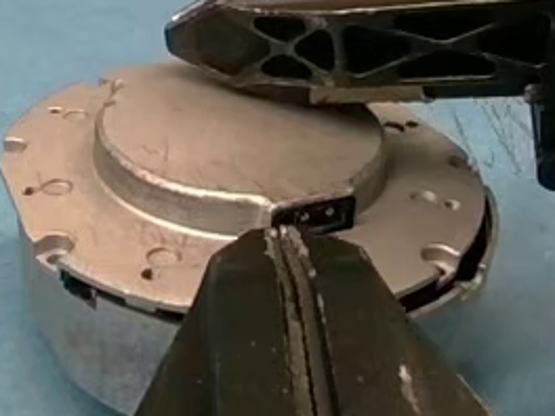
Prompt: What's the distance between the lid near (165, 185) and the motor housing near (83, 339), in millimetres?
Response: about 30 mm

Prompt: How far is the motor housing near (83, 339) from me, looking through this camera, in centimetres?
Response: about 13.4 cm

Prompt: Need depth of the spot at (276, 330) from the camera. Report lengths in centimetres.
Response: about 7.5 cm

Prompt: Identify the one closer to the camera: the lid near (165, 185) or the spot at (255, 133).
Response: the lid near (165, 185)

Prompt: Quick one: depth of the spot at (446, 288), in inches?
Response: about 5.1 in

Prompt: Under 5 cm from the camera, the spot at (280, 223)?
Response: nope

